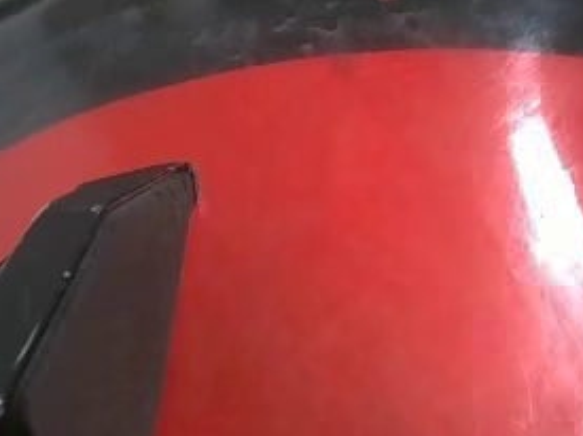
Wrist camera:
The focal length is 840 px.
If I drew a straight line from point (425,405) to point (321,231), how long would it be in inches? About 1.1 inches, straight-line.
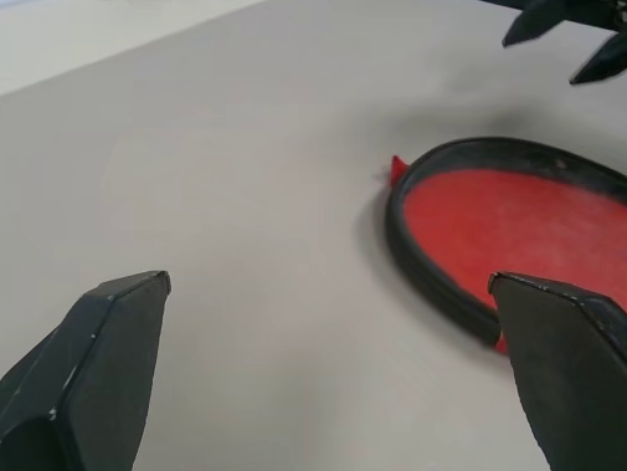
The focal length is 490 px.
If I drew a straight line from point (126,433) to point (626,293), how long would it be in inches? About 10.6 inches, straight-line.
